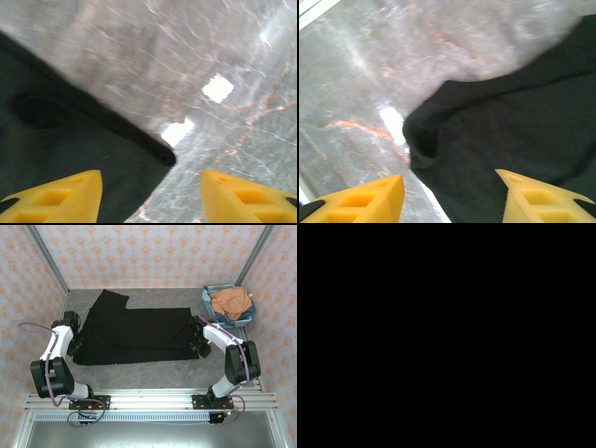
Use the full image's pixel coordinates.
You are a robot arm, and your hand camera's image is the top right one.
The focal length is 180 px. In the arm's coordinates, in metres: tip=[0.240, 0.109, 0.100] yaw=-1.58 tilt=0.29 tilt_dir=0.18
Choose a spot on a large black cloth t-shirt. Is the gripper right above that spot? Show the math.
Large black cloth t-shirt: pixel (521, 120)
Going straight down, the gripper lands at: (453, 131)
Offset right in the picture ~ 0.066 m
Offset up in the picture ~ 0.011 m
Picture right, in the arm's axes = (cos(yaw), sin(yaw)) = (cos(-1.58), sin(-1.58)) = (-0.009, -1.000)
Picture up, in the arm's axes = (-sin(yaw), cos(yaw)) = (1.000, -0.009)
Move = offset right * picture right + offset up * picture up = 0.066 * (-0.009, -1.000) + 0.011 * (1.000, -0.009) = (0.010, -0.066) m
New position = tip + move = (0.240, 0.109) + (0.010, -0.066) = (0.250, 0.043) m
Length of the move = sqrt(0.010**2 + (-0.066)**2) = 0.067 m
Lined up (within 0.02 m)? 0.067 >= 0.02, so no
